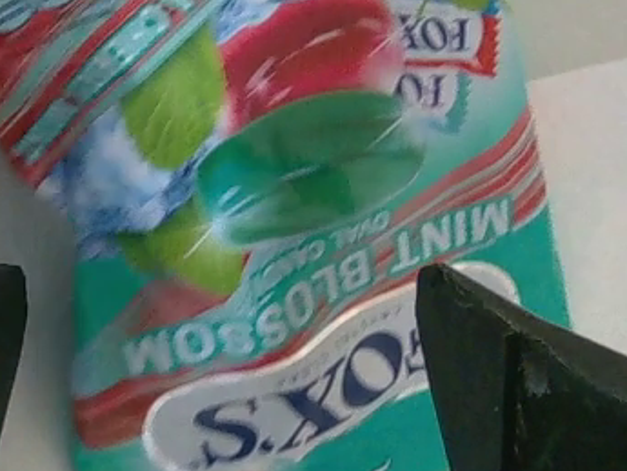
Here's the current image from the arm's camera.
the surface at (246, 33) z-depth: 12.4 centimetres
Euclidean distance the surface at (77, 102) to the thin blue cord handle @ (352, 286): not in frame
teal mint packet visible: true
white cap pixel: not visible
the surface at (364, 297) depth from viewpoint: 15.4 centimetres
